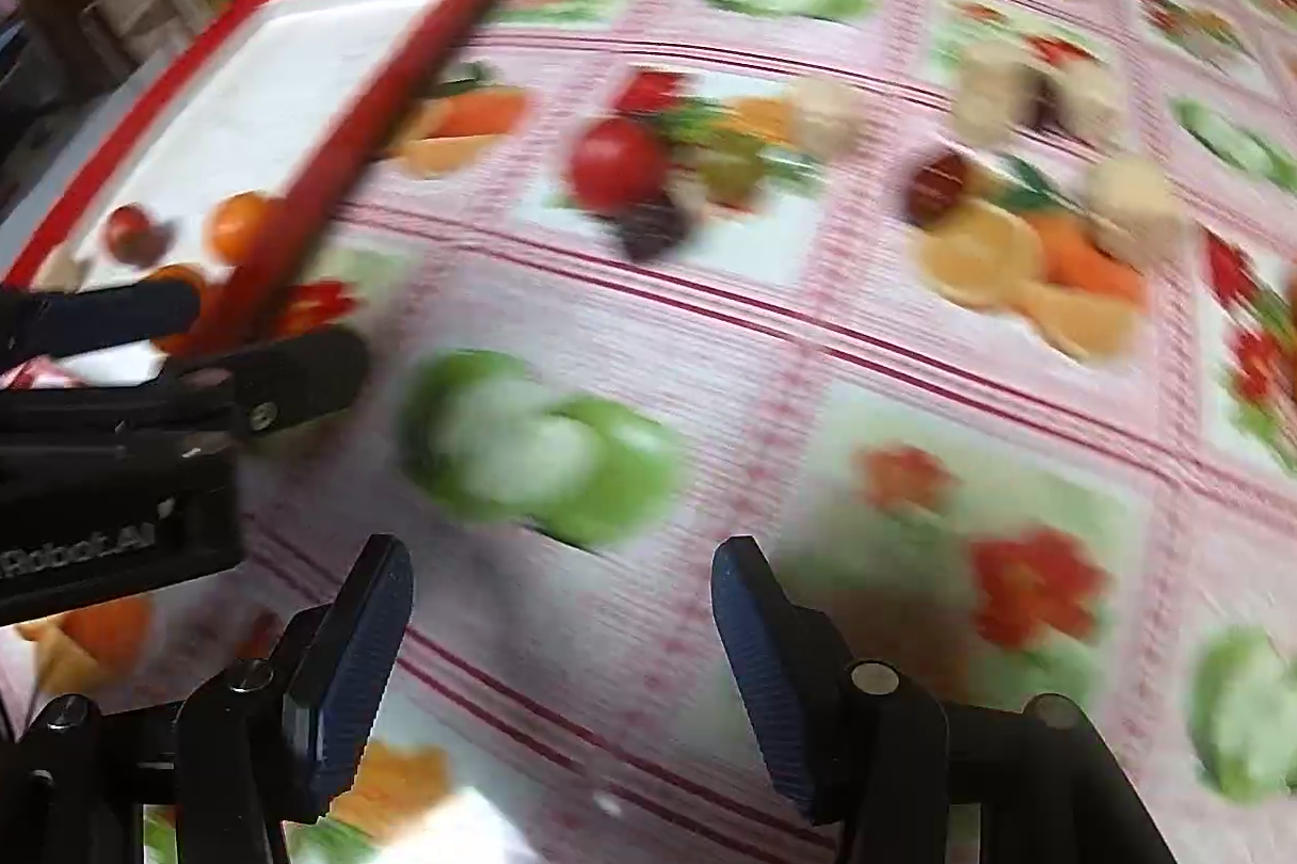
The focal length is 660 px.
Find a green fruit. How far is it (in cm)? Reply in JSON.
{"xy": [639, 469], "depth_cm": 16.4}
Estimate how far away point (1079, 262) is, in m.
0.16
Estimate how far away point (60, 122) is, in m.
2.83
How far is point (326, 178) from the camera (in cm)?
23.9
